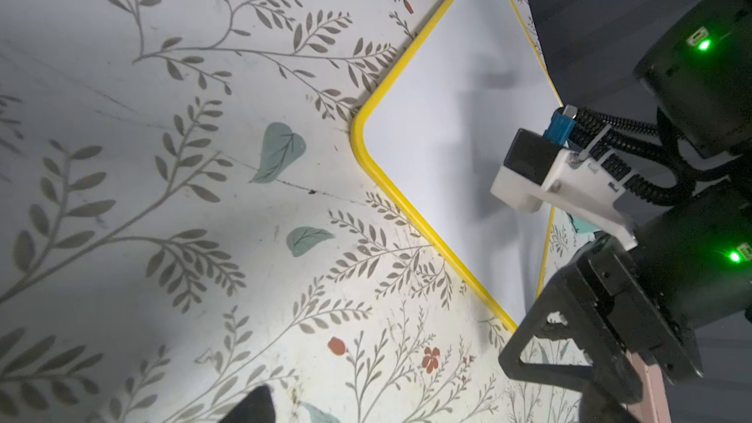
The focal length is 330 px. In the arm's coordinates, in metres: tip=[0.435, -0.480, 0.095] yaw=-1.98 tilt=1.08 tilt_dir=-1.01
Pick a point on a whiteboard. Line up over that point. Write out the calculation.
Whiteboard: at (466, 89)
Spot straight below the gripper: (305, 382)
Offset right in the picture: about 0.110 m
Offset up in the picture: about 0.195 m
Picture right, in the arm's axes = (cos(yaw), sin(yaw)) = (cos(-1.98), sin(-1.98)) = (-0.398, -0.917)
Picture up, in the arm's axes = (-sin(yaw), cos(yaw)) = (0.917, -0.398)
Move = offset right * picture right + offset up * picture up = 0.110 * (-0.398, -0.917) + 0.195 * (0.917, -0.398) = (0.135, -0.178) m
Goal = tip + move = (0.435, -0.480) + (0.135, -0.178) = (0.570, -0.658) m
Distance to move = sqrt(0.135^2 + (-0.178)^2) = 0.223 m
Lined up already (within 0.02 m)? 0.223 >= 0.02, so no
